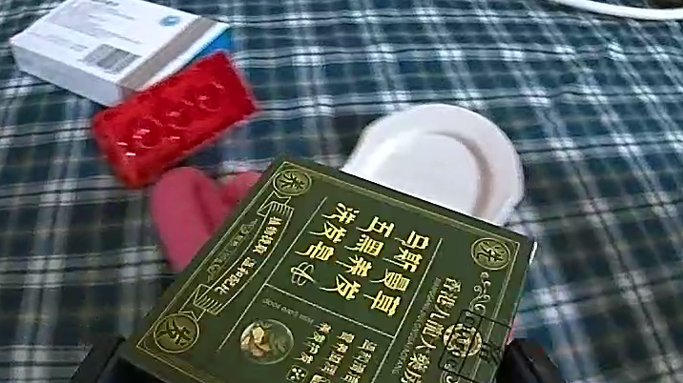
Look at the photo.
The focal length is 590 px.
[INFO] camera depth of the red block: 225 mm
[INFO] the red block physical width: 31 mm
